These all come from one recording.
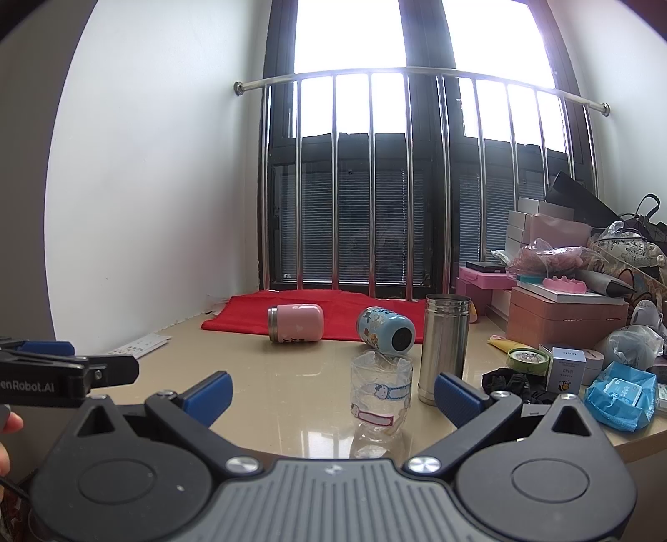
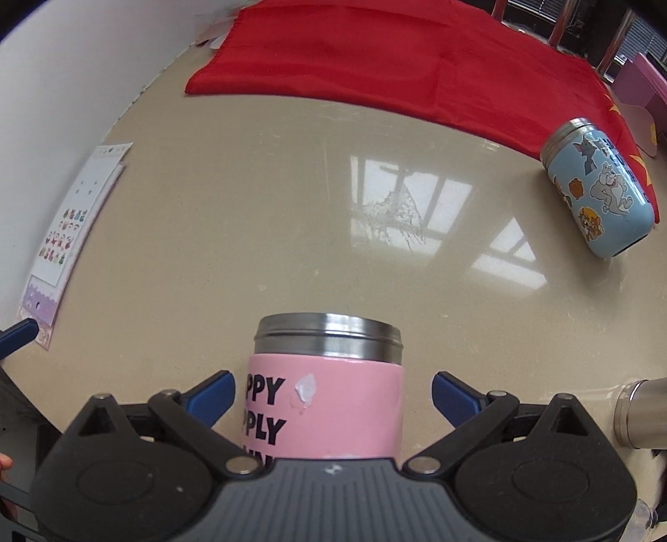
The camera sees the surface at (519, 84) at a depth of 27.0 centimeters.
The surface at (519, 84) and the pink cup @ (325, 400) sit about 42.3 centimeters from each other.
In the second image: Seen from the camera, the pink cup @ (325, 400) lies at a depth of 10.0 centimeters.
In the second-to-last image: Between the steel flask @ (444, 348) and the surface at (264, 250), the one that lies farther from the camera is the surface at (264, 250).
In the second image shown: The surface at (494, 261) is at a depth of 21.9 centimeters.
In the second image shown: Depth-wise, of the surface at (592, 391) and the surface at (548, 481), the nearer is the surface at (548, 481).
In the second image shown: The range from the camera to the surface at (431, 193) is 23.7 centimeters.
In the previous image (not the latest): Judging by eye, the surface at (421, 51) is 94.4 centimeters from the camera.
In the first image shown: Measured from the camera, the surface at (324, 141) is 101.3 centimeters away.
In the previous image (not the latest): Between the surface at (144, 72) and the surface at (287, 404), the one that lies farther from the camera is the surface at (144, 72).
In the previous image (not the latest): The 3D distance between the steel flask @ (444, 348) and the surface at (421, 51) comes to 124.7 centimeters.
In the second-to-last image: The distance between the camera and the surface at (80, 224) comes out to 44.2 centimeters.
